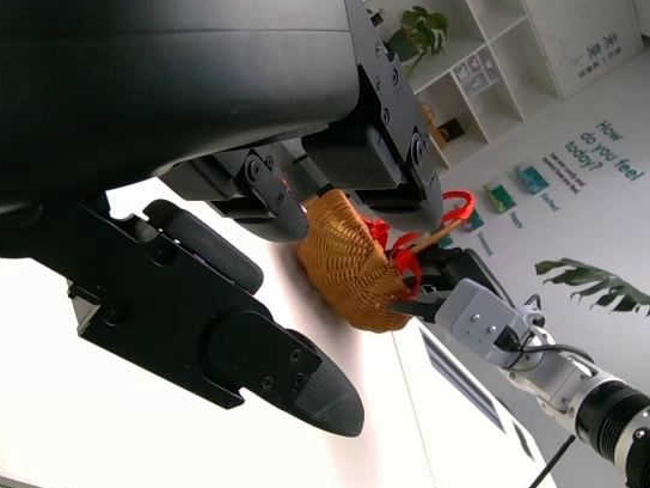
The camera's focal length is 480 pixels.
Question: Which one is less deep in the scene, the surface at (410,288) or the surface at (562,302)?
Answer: the surface at (410,288)

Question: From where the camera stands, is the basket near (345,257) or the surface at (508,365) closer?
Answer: the surface at (508,365)

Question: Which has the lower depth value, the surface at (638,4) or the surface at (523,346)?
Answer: the surface at (523,346)

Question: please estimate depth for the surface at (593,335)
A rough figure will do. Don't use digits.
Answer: two hundred fifty-nine centimetres

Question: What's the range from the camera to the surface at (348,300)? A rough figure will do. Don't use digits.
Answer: fifty-four centimetres

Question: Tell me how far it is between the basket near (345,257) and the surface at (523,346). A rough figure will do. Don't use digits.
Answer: twenty centimetres

